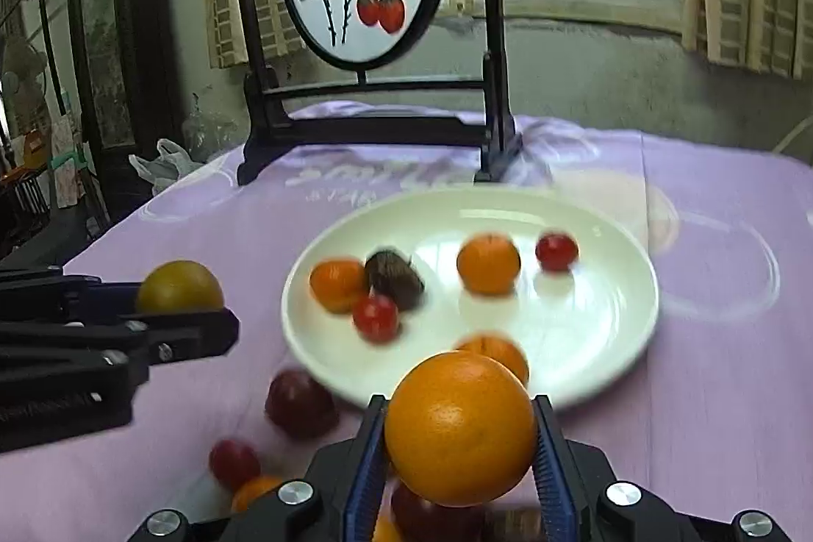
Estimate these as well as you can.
Query: Swinging the camera to the left, is the black stand at pixel (276, 132) lost from view later or earlier than the middle of the current shot?
Result: later
Query: To drag the white oval plate at pixel (583, 325) toward the middle of the image, which side of it do you hold, left or right?
Result: left
